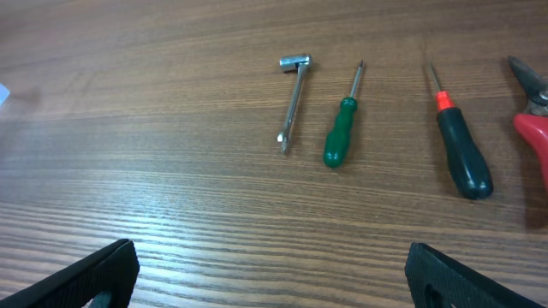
From the camera's view, is it untrue that the red-and-black screwdriver at 458,141 is not to the left of the metal socket wrench at 294,98?
No
Consider two statements: the metal socket wrench at 294,98 is to the right of the red-and-black screwdriver at 458,141, and the metal socket wrench at 294,98 is to the left of the red-and-black screwdriver at 458,141. Which statement holds, the second claim or the first claim?
The second claim
